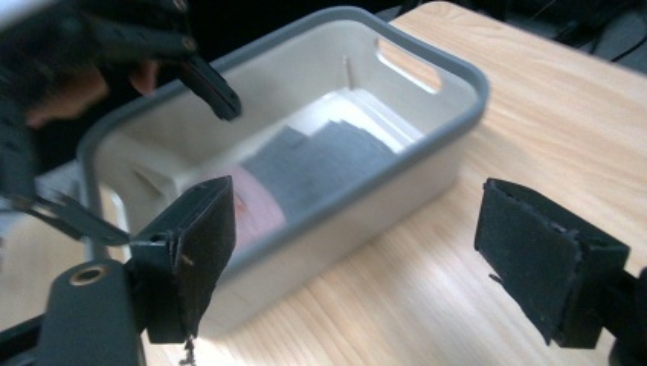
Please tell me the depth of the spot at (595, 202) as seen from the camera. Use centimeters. Its depth is about 23.9 centimeters.
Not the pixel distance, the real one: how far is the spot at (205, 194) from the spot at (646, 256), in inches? My estimate is 10.7 inches.
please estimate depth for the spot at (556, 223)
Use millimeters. Close to 64 millimeters.
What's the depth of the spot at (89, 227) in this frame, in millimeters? Roughly 159 millimeters from the viewpoint.
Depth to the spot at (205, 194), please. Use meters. Around 0.084 meters.
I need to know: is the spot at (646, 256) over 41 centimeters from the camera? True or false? false
